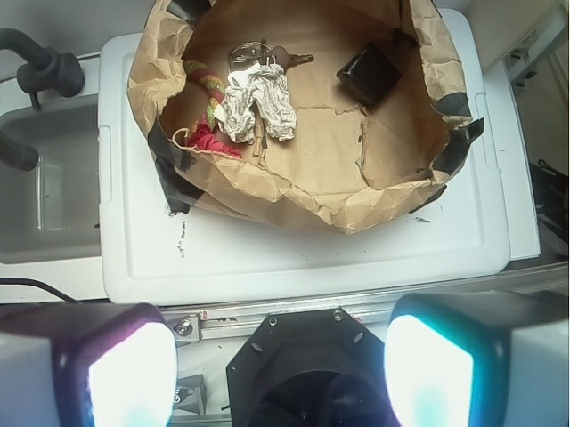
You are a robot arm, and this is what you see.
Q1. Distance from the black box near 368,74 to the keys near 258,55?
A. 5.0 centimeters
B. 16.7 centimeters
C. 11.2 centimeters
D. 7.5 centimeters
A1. C.

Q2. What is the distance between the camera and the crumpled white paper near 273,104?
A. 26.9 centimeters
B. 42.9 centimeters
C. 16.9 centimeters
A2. A.

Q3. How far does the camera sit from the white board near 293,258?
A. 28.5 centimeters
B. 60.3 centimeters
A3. A.

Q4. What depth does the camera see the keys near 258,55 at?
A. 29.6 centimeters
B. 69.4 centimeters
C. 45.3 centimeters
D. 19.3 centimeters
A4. A.

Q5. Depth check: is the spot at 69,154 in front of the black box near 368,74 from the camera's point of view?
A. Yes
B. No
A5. B.

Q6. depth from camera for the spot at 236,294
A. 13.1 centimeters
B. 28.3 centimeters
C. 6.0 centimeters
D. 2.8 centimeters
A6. B.

